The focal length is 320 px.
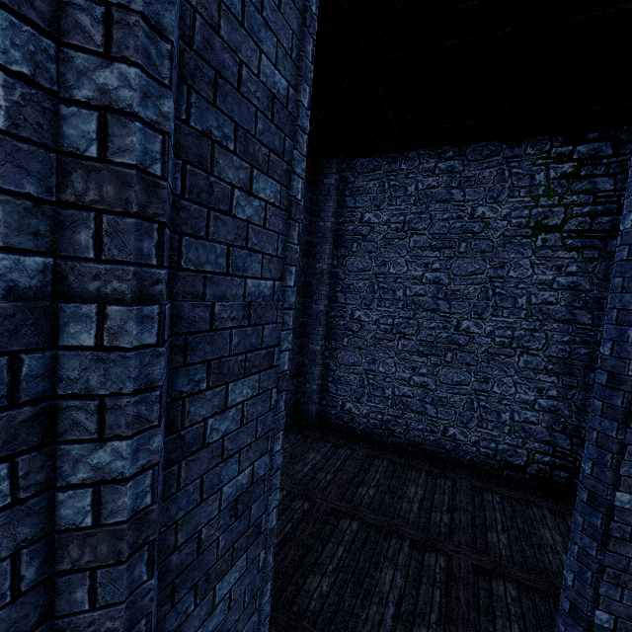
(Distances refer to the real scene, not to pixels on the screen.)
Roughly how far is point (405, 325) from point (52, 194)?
1032 centimetres

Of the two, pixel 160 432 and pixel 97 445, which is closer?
pixel 97 445

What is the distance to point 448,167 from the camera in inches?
389

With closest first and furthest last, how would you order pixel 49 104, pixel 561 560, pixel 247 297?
pixel 49 104
pixel 247 297
pixel 561 560

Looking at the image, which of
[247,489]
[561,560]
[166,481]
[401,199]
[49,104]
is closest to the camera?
[49,104]

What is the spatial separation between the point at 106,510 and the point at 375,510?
25.3 ft

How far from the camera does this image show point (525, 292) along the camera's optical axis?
916cm

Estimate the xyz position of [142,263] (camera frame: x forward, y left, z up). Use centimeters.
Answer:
(133, 73, 22)

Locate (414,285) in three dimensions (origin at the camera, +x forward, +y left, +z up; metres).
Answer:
(10.48, -3.26, 1.00)

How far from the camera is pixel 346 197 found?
447 inches

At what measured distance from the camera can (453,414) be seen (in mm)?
10117

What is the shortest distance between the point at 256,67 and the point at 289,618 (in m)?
6.93

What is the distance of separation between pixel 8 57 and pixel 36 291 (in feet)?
2.46

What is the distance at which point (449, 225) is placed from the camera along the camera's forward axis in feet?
32.6

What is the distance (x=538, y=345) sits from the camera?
908cm

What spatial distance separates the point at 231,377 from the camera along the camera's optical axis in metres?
2.18

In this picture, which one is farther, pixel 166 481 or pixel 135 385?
pixel 166 481

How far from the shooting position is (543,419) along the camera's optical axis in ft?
29.9

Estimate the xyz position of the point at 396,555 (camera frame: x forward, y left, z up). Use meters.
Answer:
(6.31, -1.61, -4.78)

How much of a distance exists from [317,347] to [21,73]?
10.9 meters

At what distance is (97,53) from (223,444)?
2124 mm

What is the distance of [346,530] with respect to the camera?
6.86 m

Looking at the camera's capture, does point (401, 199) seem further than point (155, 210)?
Yes
